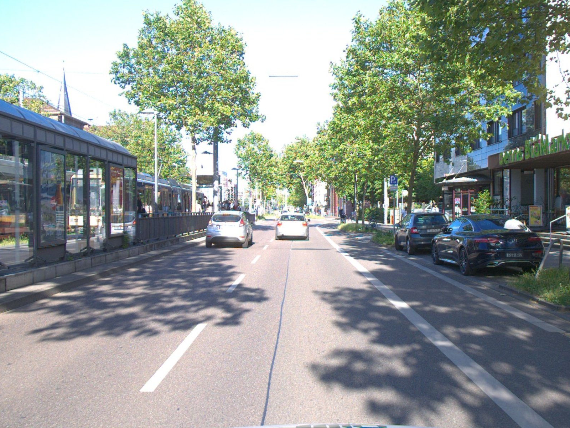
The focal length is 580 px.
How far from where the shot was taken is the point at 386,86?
23.1 meters

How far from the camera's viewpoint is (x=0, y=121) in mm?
9775

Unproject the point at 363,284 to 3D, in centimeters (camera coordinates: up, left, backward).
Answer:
(-144, -167, -1221)

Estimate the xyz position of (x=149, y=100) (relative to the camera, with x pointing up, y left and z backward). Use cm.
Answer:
(578, 722, -3113)

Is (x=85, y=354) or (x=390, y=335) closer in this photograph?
(x=85, y=354)

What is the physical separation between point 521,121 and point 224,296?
97.3ft

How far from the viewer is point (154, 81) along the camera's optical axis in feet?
96.4

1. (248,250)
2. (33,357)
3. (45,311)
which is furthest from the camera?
(248,250)

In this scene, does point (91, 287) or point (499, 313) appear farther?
point (91, 287)

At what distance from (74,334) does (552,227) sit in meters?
26.0

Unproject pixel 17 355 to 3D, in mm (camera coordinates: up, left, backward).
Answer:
(-1398, 2767, -6102)

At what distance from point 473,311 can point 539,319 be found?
3.27 ft

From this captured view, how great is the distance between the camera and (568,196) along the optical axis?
1140 inches

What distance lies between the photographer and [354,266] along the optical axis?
53.5 feet

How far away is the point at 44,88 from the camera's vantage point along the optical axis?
2339 inches

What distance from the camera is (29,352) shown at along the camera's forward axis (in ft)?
20.6

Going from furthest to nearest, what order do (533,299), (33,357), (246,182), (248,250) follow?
1. (246,182)
2. (248,250)
3. (533,299)
4. (33,357)

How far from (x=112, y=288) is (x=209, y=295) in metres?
2.17

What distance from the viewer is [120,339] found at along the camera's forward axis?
690 cm

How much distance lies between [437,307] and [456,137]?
16.0m

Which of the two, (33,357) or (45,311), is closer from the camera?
(33,357)

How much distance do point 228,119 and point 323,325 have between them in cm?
2457

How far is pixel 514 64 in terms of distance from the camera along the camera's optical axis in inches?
483
